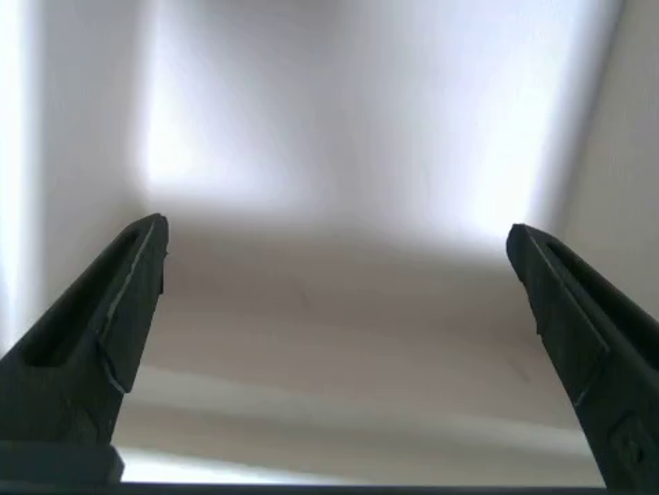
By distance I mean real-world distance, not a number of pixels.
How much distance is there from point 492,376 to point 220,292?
199mm

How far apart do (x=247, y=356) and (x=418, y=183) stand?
176 mm

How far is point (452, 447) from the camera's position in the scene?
9.05 inches

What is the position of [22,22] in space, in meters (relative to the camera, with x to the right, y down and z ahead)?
(-0.126, -0.092, 0.176)

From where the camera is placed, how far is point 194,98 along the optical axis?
1.027ft

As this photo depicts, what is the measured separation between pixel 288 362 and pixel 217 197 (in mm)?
139

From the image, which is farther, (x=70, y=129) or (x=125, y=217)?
(x=125, y=217)

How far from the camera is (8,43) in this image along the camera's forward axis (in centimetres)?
17.2

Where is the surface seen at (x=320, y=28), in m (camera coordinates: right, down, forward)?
(-0.006, -0.151, 0.308)

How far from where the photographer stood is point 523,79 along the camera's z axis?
1.075 feet

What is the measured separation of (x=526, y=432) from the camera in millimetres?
236

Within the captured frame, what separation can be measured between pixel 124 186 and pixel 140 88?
0.228ft

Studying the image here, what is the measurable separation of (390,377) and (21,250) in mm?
203

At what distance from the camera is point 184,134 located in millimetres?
319

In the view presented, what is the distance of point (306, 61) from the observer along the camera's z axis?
1.025ft

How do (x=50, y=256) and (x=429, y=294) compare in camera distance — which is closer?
(x=50, y=256)

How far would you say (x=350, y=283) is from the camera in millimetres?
350

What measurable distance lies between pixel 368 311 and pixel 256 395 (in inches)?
5.66

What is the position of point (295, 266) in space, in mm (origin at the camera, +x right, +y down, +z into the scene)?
(-26, 14, 345)

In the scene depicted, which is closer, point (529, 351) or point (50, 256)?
point (50, 256)

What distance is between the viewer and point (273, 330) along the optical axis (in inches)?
11.66
